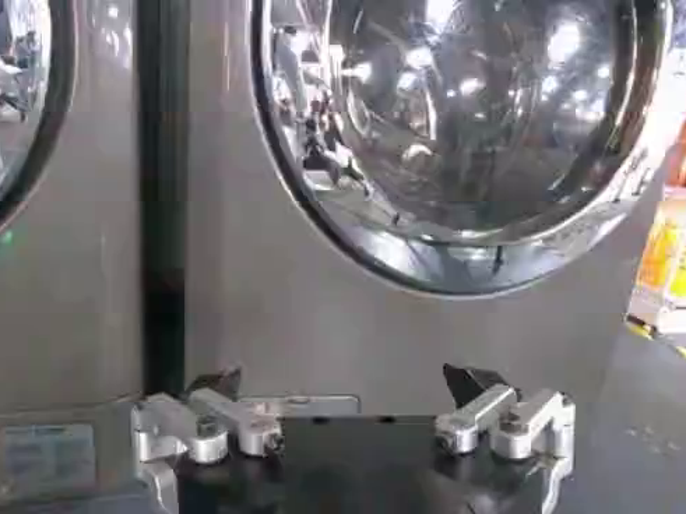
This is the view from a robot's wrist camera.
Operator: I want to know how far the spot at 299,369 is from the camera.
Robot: approx. 25 inches
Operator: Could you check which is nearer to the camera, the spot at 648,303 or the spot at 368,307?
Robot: the spot at 368,307
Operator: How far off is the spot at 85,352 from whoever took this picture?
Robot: approx. 22 inches
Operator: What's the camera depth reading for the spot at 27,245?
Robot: approx. 20 inches
